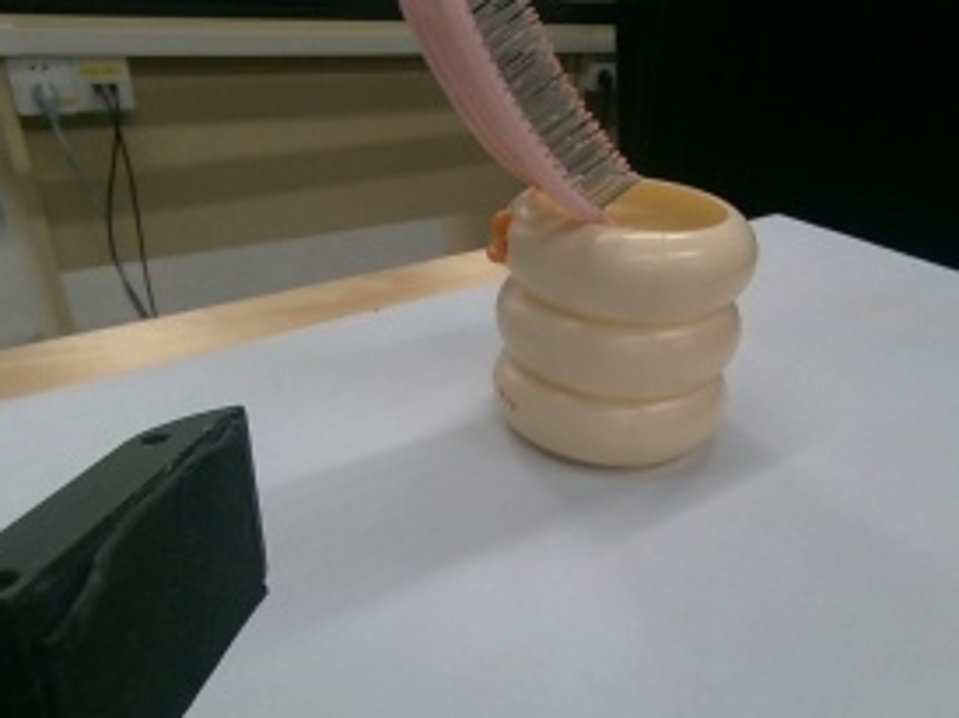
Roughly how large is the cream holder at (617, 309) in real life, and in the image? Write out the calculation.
Actual size ≈ 12.5 cm
Opposite edges: (602, 464), (639, 183)
Apparent size = √((639 − 602)² + (464 − 183)²) = 283 px
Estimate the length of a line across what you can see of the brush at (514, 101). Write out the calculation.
Actual size ≈ 3.4 cm
Opposite edges: (472, 129), (564, 71)
Apparent size = √((564 − 472)² + (129 − 71)²) = 109 px
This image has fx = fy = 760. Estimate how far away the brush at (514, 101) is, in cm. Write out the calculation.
Depth = focal length × actual size ÷ apparent size = 760 × 3.4 ÷ 109 = 23.7 cm
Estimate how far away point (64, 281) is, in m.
1.404
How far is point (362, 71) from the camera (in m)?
1.519
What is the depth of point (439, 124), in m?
1.662
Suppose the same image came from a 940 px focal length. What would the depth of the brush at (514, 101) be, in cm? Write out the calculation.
Depth = focal length × actual size ÷ apparent size = 940 × 3.4 ÷ 109 = 29.3 cm
